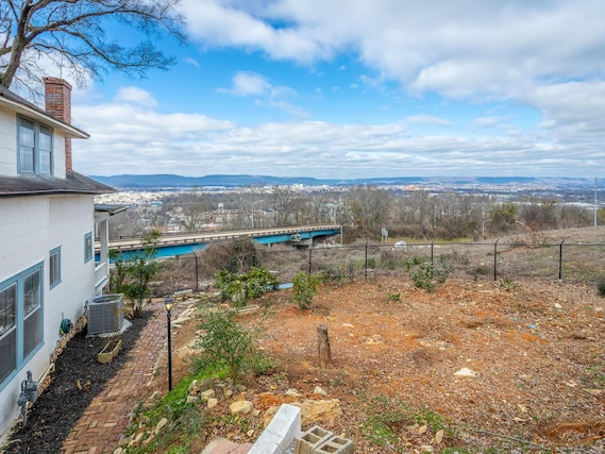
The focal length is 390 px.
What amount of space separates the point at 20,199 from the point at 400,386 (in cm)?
604

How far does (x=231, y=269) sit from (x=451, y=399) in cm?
1440

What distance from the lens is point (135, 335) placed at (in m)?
9.23

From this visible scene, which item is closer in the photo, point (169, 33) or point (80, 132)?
point (80, 132)

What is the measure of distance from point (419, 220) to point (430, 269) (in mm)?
39590

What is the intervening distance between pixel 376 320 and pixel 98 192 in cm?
749

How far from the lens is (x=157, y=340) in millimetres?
8917

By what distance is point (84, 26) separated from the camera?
41.9ft

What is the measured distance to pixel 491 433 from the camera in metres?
4.35

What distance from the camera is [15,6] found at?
11543 mm

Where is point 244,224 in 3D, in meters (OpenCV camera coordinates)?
(-7.29, -0.26, 48.08)

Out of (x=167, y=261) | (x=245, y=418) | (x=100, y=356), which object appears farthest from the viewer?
(x=167, y=261)

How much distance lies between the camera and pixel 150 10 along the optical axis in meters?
12.7

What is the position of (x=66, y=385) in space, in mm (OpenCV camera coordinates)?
(-4051, 2720, 6611)

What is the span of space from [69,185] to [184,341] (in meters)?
4.20

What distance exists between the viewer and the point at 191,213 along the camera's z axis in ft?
131

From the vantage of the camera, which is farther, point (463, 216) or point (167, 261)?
point (463, 216)

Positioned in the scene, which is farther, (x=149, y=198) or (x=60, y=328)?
(x=149, y=198)

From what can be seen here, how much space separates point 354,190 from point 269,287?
147ft

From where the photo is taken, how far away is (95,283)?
10.8m

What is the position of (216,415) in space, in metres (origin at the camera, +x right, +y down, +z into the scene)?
(-1.04, 2.28, 4.67)

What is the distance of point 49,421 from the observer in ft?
18.1

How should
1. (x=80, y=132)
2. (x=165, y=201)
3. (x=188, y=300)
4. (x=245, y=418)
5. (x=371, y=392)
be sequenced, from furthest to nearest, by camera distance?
(x=165, y=201)
(x=188, y=300)
(x=80, y=132)
(x=371, y=392)
(x=245, y=418)
